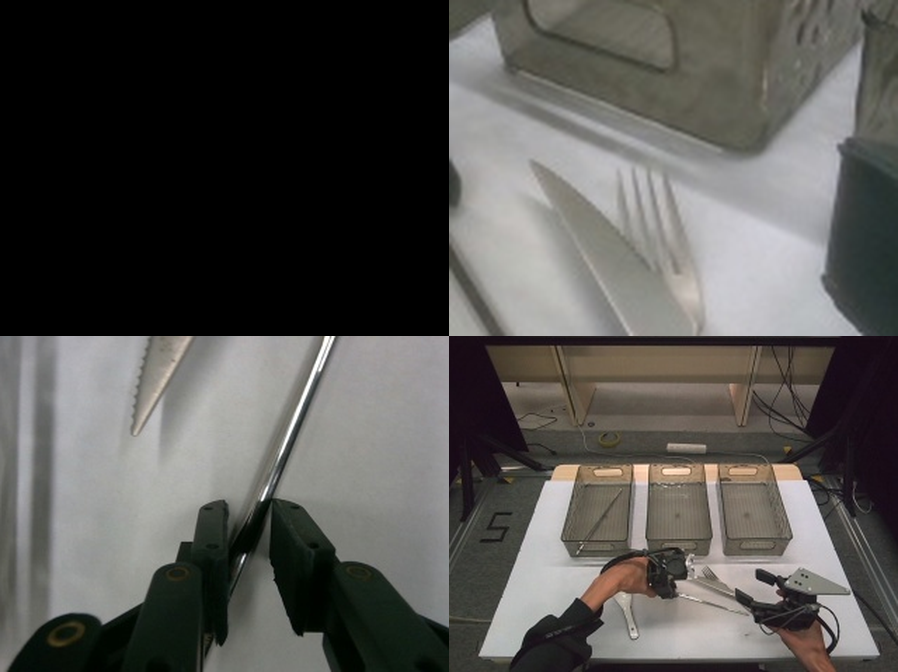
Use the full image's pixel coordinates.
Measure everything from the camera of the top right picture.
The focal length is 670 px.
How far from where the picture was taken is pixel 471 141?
11.73 inches

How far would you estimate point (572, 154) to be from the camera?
0.948 ft

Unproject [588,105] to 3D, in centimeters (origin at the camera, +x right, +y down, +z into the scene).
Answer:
(-4.1, -3.0, 31.5)

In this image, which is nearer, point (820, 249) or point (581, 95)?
point (820, 249)

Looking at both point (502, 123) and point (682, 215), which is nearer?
point (682, 215)

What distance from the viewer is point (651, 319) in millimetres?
220

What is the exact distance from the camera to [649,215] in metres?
0.260

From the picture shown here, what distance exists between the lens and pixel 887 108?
0.223m

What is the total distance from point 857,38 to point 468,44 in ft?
0.668

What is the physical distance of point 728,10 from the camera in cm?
23.6

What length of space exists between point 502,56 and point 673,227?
14.8 cm

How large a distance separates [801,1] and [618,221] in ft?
0.356

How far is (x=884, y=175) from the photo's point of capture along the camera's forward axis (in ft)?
0.306

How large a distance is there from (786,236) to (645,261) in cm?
5.2

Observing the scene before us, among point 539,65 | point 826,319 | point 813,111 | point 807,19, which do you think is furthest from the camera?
point 539,65

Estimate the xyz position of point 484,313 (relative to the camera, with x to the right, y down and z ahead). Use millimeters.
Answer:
(-66, 51, 226)

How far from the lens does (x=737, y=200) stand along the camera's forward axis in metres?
0.264
